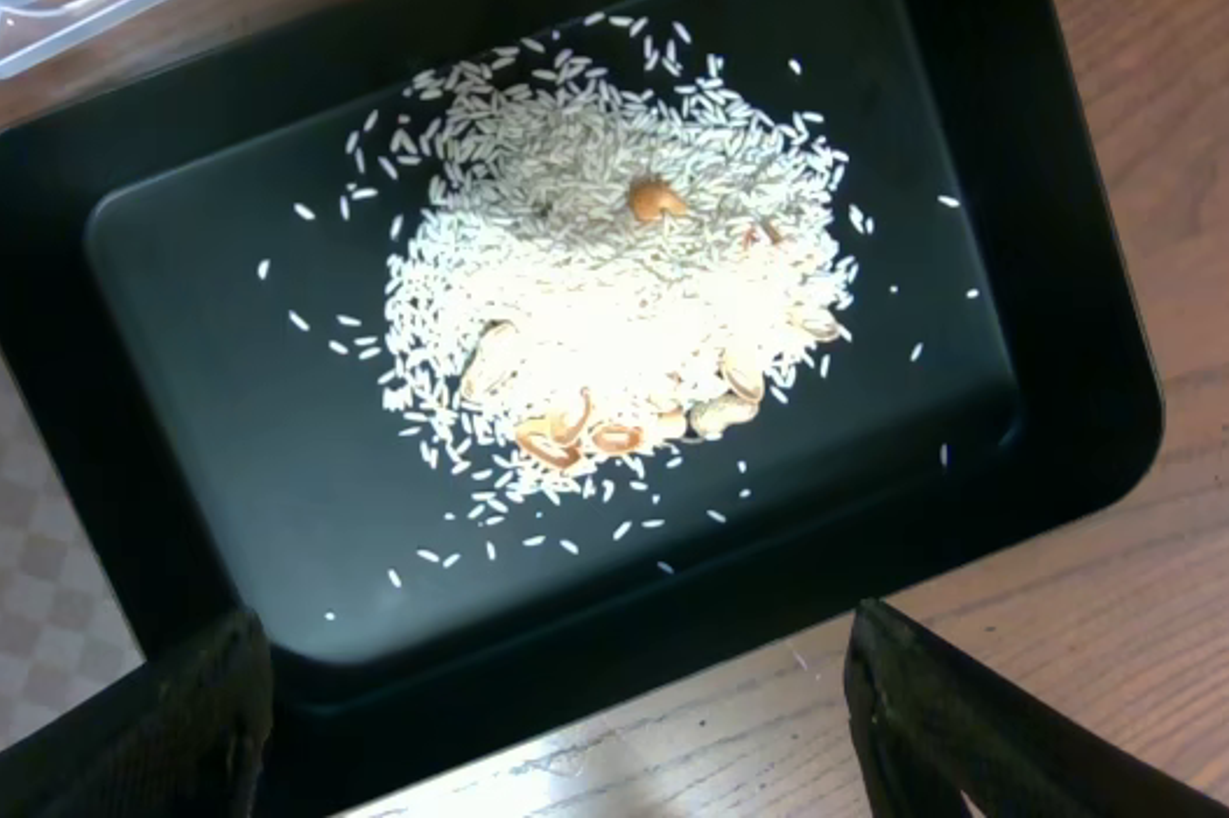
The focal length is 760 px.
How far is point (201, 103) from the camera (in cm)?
19.0
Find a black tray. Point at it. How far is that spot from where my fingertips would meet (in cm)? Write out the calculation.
Where the fingertips would meet: pixel (541, 673), depth ≈ 9.5 cm
Black tray: pixel (227, 329), depth ≈ 21.8 cm
Forward = object depth − fingertip depth = 21.8 − 9.5 = 12.3 cm
Right of the fingertips ≈ -9.1 cm
Down from the fingertips ≈ -5.4 cm
Distance = √(forward² + right² + down²) = √(12.3² + (-9.1)² + (-5.4)²) = 16.2 cm
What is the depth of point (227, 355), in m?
0.218
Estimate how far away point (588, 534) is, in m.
0.231
